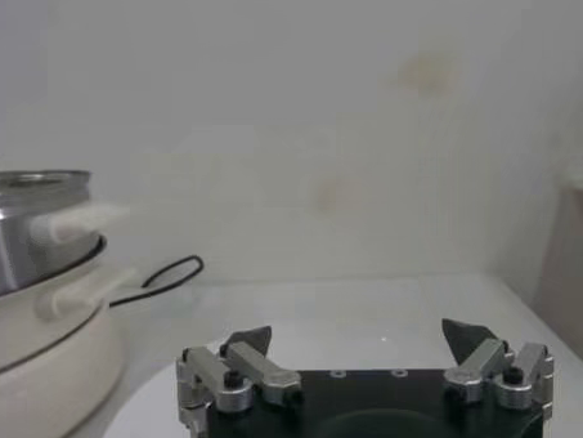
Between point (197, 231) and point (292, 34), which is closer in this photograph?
point (292, 34)

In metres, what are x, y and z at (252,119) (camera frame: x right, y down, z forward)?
(-0.057, -0.153, 0.670)

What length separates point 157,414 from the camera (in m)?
0.389

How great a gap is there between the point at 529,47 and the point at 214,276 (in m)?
0.613

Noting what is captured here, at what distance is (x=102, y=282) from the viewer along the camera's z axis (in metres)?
0.394

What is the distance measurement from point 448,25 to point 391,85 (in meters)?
0.117

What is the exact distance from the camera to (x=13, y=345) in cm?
35.2

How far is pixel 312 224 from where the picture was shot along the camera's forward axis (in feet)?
2.285

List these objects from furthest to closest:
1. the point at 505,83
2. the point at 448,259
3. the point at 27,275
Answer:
the point at 448,259 > the point at 505,83 > the point at 27,275

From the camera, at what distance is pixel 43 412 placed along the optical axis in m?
0.374

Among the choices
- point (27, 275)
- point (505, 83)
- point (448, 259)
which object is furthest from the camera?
point (448, 259)

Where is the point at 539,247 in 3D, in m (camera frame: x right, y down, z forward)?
(0.413, 0.048, 0.660)

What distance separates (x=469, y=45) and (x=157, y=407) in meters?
0.614

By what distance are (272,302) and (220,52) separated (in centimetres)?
38.0

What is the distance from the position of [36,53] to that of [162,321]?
44.4 centimetres

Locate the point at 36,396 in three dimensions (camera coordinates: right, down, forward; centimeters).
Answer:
(-20.9, 14.6, 36.8)

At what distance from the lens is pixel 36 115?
2.319 ft

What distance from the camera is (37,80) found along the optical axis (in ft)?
2.275

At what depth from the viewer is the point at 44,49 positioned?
26.83 inches

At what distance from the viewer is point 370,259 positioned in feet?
2.291

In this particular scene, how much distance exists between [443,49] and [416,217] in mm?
256

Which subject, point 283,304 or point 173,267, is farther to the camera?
point 173,267

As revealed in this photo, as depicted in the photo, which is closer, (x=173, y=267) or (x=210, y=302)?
(x=210, y=302)
